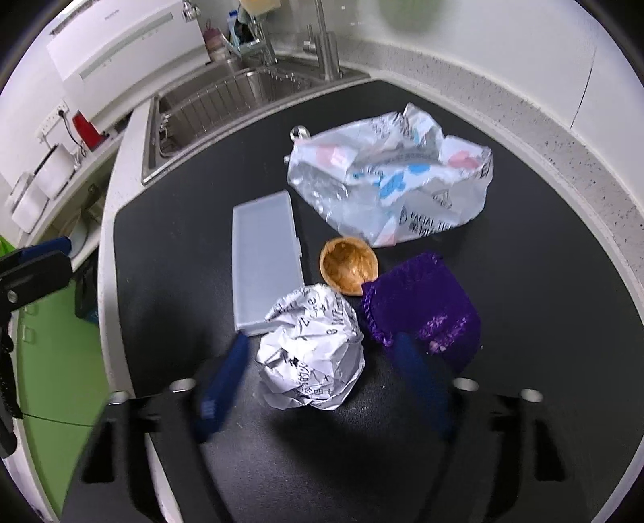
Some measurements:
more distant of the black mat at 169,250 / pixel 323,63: pixel 323,63
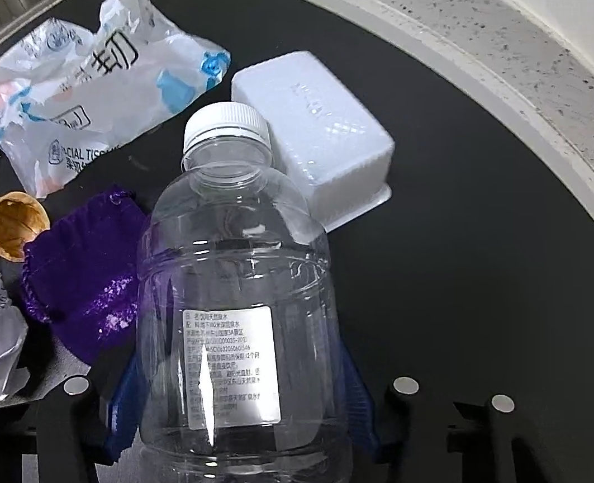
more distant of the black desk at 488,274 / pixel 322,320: black desk at 488,274
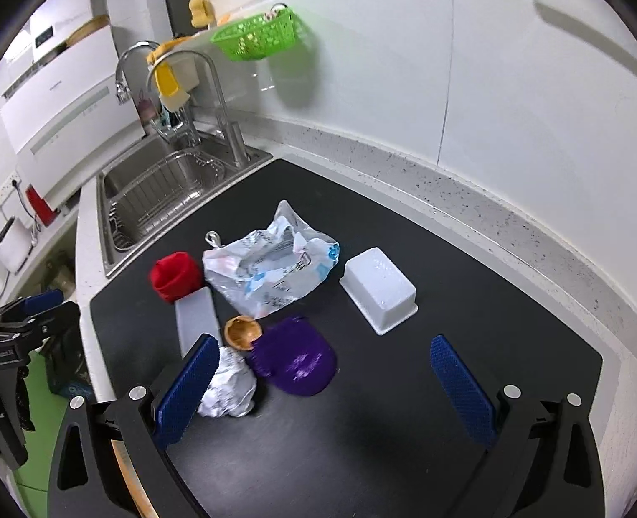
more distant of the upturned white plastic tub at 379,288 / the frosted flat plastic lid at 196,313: frosted flat plastic lid
